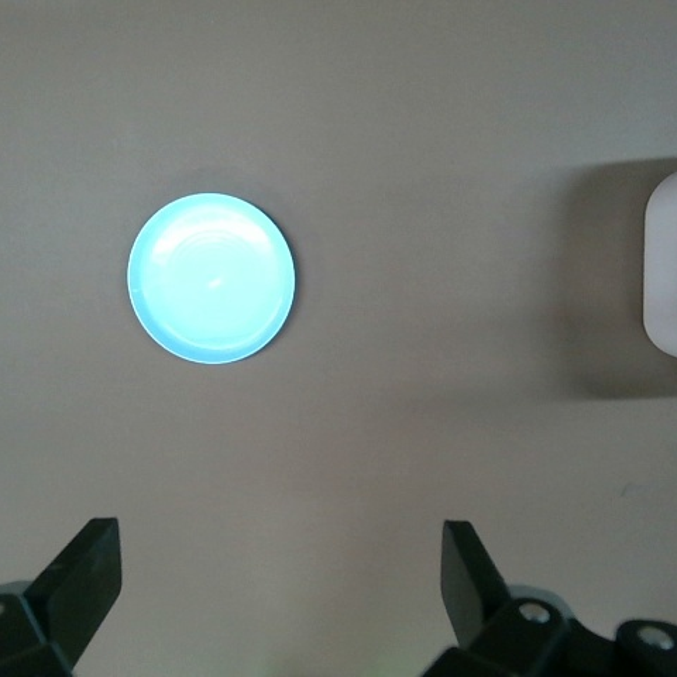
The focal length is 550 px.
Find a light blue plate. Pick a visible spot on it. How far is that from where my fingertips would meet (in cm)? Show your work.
Where the fingertips would meet: at (280, 551), depth: about 16.4 cm
Light blue plate: at (212, 267), depth: about 60.5 cm
Ahead = object depth - fingertip depth = 60.5 - 16.4 = 44.1 cm
Right of the fingertips: about -10.3 cm
Down from the fingertips: about -14.8 cm
Straight-line distance = sqrt(ahead^2 + right^2 + down^2) = sqrt(44.1^2 + (-10.3)^2 + (-14.8)^2) = 47.6 cm
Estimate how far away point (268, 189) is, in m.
0.596
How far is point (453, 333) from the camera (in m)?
0.609
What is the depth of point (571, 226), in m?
0.585
